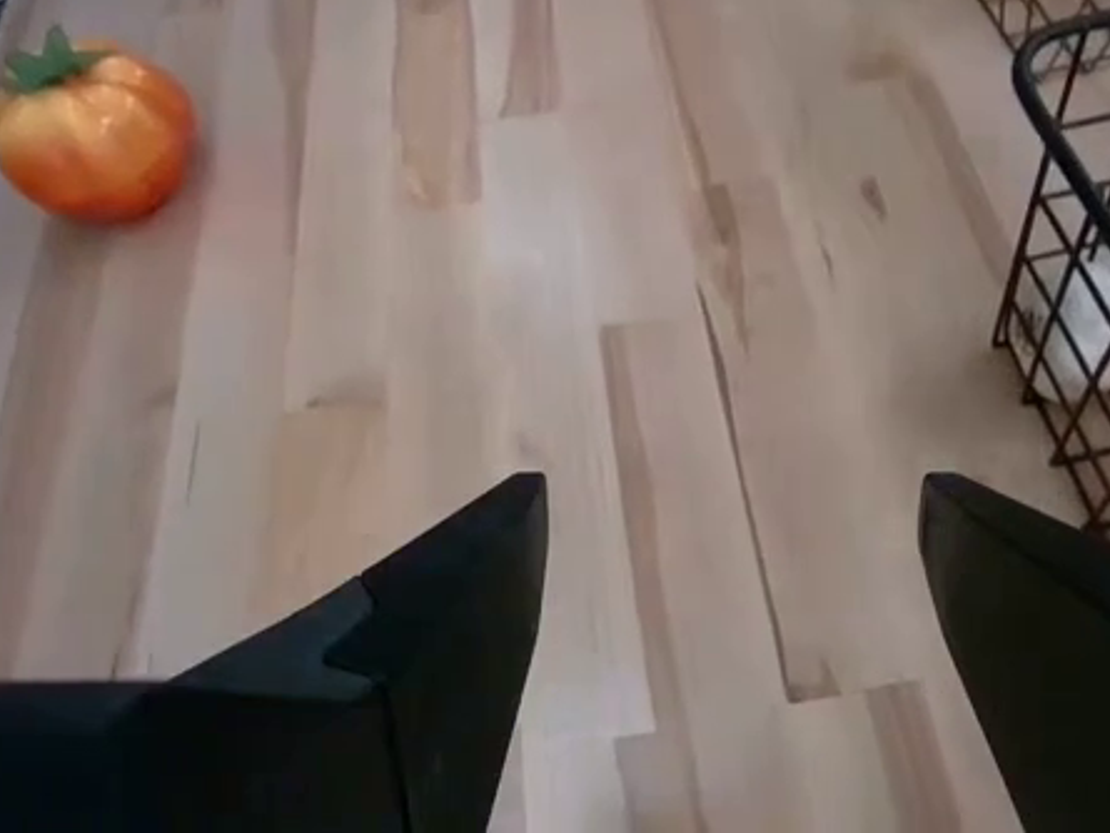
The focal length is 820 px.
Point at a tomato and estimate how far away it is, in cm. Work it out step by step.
Position in the image: (91, 110)
Edge pixels: (50, 207), (127, 53)
Apparent size = sqrt((127 - 50)^2 + (207 - 53)^2) = 172 px
Physical size: about 7.5 cm
Depth = focal length * physical size / apparent size = 820 * 7.5 / 172 = 35.8 cm
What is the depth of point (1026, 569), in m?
0.081
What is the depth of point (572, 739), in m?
0.262
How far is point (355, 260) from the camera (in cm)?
36.1
